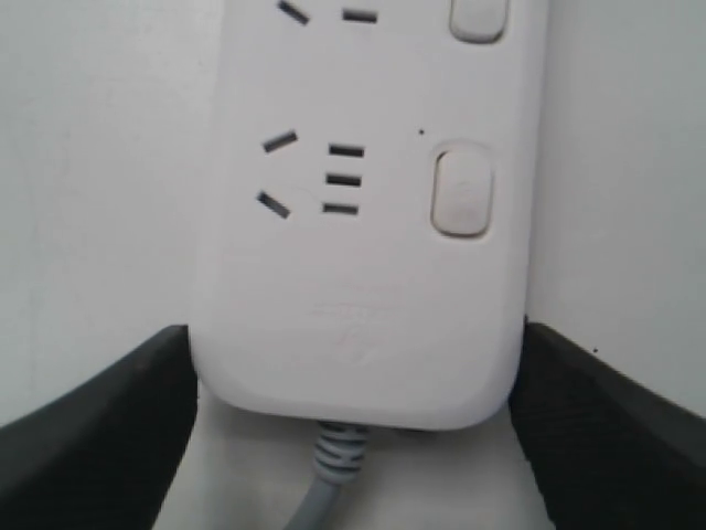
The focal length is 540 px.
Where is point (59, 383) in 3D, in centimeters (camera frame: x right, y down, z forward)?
(-7.4, 3.6, 13.9)

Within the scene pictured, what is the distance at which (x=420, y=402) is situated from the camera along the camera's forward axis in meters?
0.11

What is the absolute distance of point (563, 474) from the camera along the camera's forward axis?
98mm

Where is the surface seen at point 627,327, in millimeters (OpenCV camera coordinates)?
(72, 23, 143)

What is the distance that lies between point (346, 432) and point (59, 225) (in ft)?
0.30

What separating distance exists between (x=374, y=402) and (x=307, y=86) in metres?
0.07

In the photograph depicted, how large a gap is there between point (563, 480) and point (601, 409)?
1.7cm

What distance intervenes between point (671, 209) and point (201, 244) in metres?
0.12

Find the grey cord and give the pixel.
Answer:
[331, 474]

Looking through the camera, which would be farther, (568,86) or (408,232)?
(568,86)

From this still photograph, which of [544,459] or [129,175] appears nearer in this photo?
[544,459]

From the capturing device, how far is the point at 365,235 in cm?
11.1

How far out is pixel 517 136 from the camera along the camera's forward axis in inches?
4.52

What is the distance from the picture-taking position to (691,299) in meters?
0.14

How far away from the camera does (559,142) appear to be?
0.15 m

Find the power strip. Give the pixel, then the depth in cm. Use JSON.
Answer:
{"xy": [365, 276], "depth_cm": 11.0}

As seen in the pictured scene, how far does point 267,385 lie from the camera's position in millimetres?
108

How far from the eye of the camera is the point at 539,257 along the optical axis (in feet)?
0.47

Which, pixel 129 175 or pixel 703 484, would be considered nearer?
pixel 703 484
